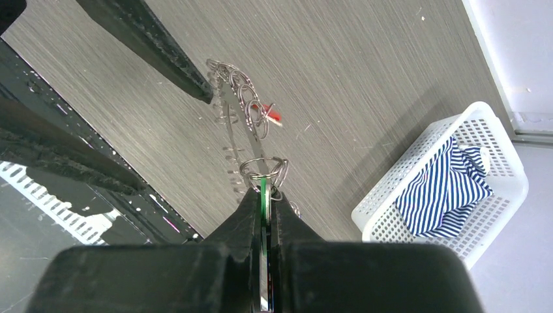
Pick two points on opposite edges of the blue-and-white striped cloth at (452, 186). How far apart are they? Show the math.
True span ≈ 21.6 cm
Edge pixels: (413, 233), (480, 154)
Apparent span = sqrt((480 - 413)^2 + (233 - 154)^2) = 104 px
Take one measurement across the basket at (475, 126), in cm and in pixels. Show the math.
True span ≈ 25.1 cm
Edge pixels: (404, 153), (496, 236)
Apparent span = sqrt((496 - 404)^2 + (236 - 153)^2) = 124 px
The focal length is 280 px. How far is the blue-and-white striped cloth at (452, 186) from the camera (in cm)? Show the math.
Depth = focal length * true span / apparent span = 280 * 21.6 / 104 = 58.2 cm
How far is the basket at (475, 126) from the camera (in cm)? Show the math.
Depth = focal length * true span / apparent span = 280 * 25.1 / 124 = 56.7 cm
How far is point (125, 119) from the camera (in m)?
0.42
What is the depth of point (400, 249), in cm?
3.4
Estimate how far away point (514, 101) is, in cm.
67.6
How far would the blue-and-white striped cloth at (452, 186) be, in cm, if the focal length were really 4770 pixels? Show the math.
Depth = focal length * true span / apparent span = 4770 * 21.6 / 104 = 990.7 cm
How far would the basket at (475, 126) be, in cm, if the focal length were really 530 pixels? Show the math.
Depth = focal length * true span / apparent span = 530 * 25.1 / 124 = 107.3 cm
